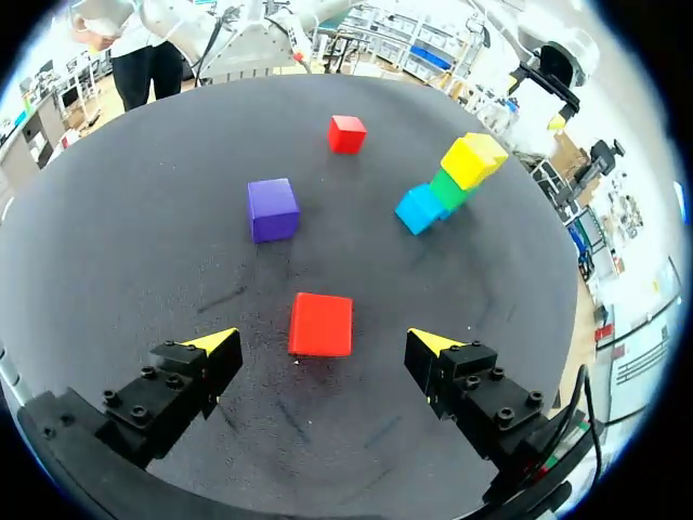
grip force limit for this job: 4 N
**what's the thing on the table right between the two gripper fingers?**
a red block

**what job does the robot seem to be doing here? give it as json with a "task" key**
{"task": "picking up or stacking coloured blocks"}

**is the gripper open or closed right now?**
open

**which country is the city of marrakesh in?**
morocco

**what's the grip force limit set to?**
the grip force limit is 4 N.

**Does the surface at (484, 157) appear deeper in the image than the surface at (467, 301)? Reply YES or NO.**
NO

**Which is closer: the purple cube seen at (272, 209), the surface at (348, 80)? Answer in a sentence.**
The purple cube seen at (272, 209) is nearer the lens.

**How far away from the viewer does the surface at (274, 310) sit? Answer in a sentence.**
I'd estimate 0.132 meters.

